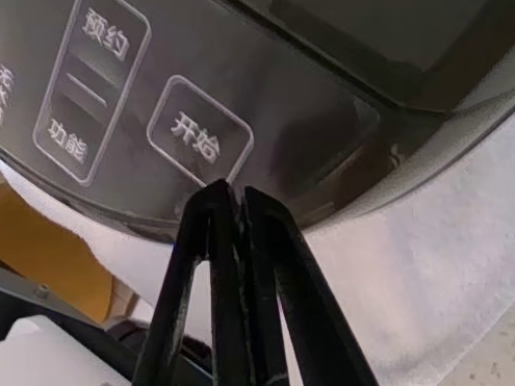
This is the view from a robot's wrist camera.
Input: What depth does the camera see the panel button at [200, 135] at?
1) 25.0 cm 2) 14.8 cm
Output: 2
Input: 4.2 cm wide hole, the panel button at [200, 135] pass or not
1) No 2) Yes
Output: 2
